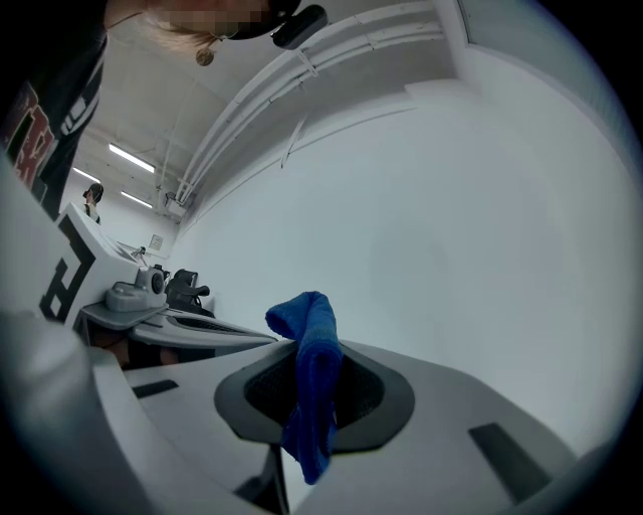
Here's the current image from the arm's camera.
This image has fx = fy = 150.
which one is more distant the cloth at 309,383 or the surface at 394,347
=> In this photo, of the cloth at 309,383 and the surface at 394,347, the more distant one is the surface at 394,347.
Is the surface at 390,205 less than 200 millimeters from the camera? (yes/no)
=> No
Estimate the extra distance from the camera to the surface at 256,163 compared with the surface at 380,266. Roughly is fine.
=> The difference in camera distance, the surface at 256,163 minus the surface at 380,266, is 934 millimeters.
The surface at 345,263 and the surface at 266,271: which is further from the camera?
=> Given the surface at 345,263 and the surface at 266,271, the farther one from the lens is the surface at 266,271.
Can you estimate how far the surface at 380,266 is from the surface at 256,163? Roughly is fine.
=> The surface at 256,163 and the surface at 380,266 are 1645 millimeters apart.
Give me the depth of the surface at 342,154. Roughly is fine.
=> The distance from the camera to the surface at 342,154 is 678 millimeters.
